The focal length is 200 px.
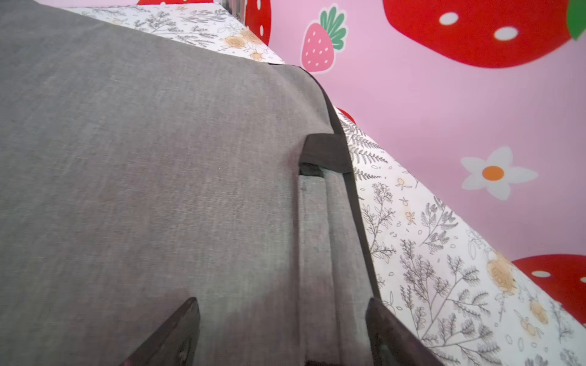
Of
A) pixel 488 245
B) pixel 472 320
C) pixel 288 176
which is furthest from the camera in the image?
pixel 488 245

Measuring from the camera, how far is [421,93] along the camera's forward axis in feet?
0.806

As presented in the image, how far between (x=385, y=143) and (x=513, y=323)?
0.221 meters

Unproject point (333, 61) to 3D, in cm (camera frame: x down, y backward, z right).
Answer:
(-18.2, -31.0, 7.1)

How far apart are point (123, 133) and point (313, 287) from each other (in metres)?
0.144

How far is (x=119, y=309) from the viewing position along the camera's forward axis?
89mm

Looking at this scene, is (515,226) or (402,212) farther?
(515,226)

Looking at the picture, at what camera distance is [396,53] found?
0.246 m

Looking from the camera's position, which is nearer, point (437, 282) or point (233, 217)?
point (233, 217)

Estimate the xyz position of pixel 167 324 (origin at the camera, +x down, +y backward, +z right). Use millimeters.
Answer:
(46, -74, -43)

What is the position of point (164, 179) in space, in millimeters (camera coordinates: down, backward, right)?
(-5, -121, -72)

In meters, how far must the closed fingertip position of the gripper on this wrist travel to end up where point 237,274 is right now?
0.028

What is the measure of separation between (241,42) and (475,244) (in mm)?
372

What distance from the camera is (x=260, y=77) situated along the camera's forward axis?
0.636 feet

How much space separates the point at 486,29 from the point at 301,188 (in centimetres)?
22.6

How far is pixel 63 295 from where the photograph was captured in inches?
3.38

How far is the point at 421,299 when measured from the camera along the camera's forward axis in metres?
0.160

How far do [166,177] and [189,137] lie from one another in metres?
0.034

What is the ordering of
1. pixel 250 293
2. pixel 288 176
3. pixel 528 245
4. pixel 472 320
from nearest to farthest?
pixel 250 293, pixel 288 176, pixel 472 320, pixel 528 245

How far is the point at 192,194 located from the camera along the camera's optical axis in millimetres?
120

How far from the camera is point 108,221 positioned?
103mm

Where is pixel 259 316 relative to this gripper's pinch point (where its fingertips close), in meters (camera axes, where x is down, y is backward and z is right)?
(0.008, -0.004, -0.013)

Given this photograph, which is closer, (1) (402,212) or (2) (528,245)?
(1) (402,212)

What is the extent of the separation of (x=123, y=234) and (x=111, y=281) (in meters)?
0.020

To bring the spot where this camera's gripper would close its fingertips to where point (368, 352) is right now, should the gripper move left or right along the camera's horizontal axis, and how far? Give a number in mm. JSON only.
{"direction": "right", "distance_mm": 38}

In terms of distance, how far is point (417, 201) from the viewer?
0.695 ft

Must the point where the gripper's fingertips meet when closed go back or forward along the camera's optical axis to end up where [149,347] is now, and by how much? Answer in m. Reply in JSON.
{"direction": "back", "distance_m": 0.030}
